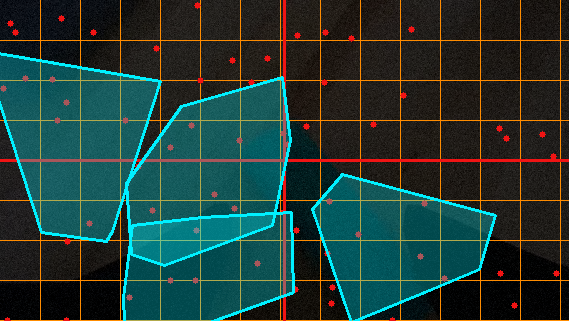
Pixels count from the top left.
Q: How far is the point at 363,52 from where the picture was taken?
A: 4.8 inches
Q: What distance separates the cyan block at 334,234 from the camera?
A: 3.5 inches
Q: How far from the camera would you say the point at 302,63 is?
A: 4.6 inches
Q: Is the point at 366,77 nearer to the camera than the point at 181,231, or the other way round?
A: the point at 181,231
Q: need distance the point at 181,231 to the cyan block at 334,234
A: 1.7 inches
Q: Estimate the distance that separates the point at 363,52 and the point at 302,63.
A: 1.0 inches
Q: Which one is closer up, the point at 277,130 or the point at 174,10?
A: the point at 277,130
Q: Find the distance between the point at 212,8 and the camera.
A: 4.8 inches
